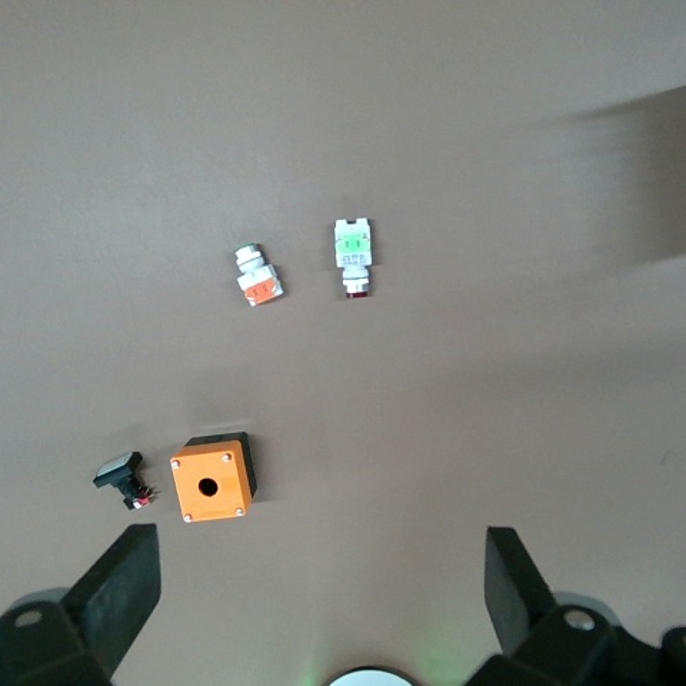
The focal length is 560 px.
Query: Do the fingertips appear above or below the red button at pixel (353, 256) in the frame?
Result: below
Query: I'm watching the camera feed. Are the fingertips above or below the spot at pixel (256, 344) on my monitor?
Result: below
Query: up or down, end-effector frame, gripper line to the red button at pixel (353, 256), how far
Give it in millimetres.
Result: up 122 mm
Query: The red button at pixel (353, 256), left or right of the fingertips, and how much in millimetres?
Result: right 6 mm
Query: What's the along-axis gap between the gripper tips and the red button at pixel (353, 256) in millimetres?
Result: approximately 425 mm
